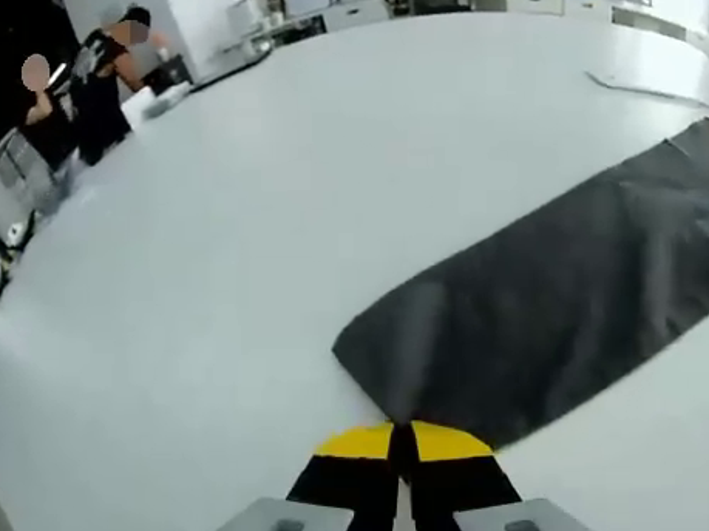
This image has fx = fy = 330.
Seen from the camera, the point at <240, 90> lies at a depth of fifty-five centimetres.
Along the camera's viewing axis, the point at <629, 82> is twenty-six centimetres out.
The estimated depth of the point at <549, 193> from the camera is eighteen centimetres.
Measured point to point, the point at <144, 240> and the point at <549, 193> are thirty-six centimetres apart.
